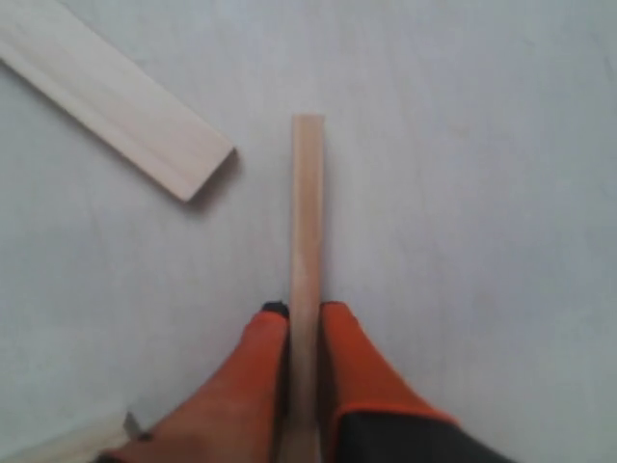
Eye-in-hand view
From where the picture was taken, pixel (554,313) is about 13.1 centimeters away.
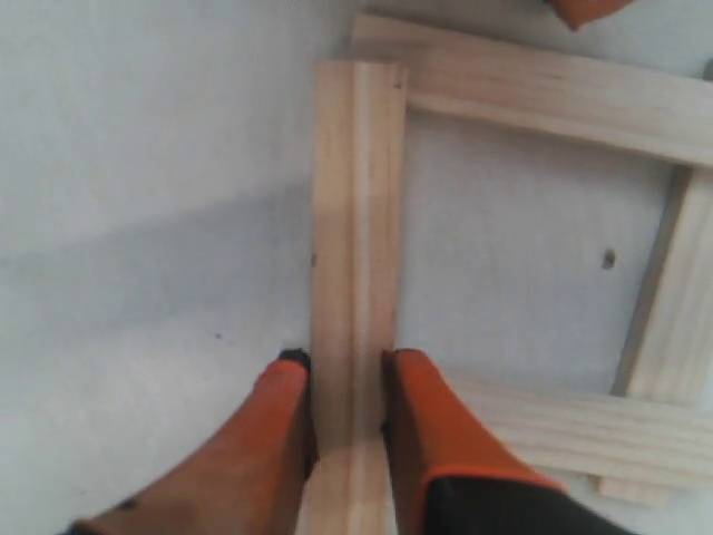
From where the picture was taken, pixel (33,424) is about 13.6 centimeters away.
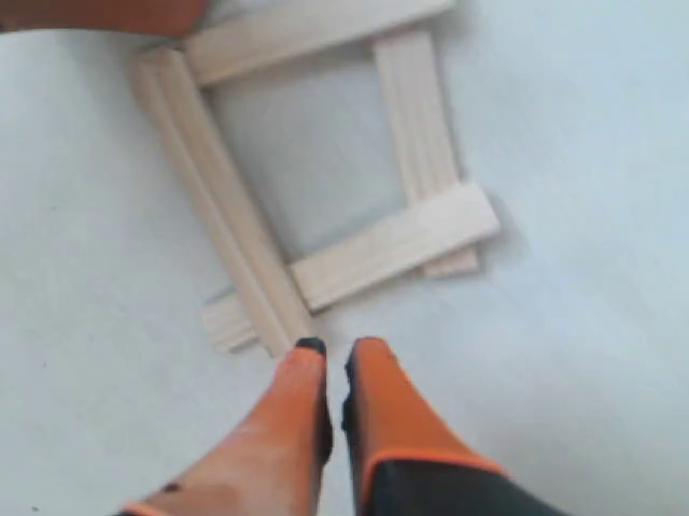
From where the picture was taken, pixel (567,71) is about 16.4 centimeters away.
